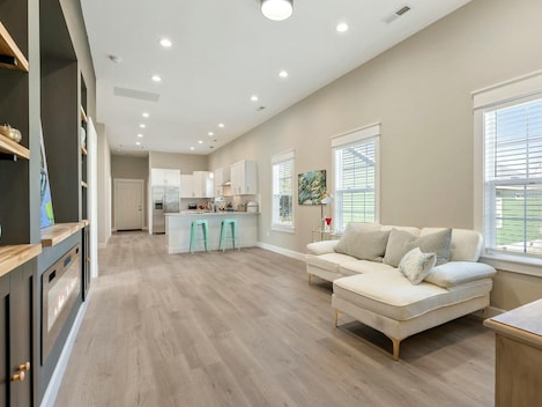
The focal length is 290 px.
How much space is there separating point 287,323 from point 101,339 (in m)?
1.65

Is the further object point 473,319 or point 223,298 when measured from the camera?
point 223,298

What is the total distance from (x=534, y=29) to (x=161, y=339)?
4276 millimetres

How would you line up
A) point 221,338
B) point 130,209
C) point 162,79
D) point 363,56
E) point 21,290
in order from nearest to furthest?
point 21,290
point 221,338
point 363,56
point 162,79
point 130,209

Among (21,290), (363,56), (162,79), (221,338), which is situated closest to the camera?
(21,290)

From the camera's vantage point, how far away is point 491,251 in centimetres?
266

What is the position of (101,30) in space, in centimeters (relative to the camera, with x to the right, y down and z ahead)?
(-198, -204, 364)

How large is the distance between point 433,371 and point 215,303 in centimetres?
238

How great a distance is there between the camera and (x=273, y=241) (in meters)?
6.91

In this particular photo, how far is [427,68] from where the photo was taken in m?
3.22

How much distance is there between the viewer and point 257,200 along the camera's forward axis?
790 centimetres

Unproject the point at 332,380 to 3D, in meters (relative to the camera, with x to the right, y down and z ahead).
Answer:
(0.42, 1.19, 1.88)

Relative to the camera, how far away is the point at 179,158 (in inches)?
467

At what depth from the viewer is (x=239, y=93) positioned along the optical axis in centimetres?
549

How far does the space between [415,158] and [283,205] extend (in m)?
3.65

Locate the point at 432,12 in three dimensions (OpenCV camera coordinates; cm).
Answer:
(177, -208, 296)

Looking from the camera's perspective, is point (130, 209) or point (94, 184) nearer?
point (94, 184)

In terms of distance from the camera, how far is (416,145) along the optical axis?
132 inches

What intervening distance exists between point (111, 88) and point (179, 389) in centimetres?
524

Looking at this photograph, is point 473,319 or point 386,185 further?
point 386,185

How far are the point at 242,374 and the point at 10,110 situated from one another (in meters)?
1.97

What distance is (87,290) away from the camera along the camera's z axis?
3.63 m

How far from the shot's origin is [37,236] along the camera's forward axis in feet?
4.95
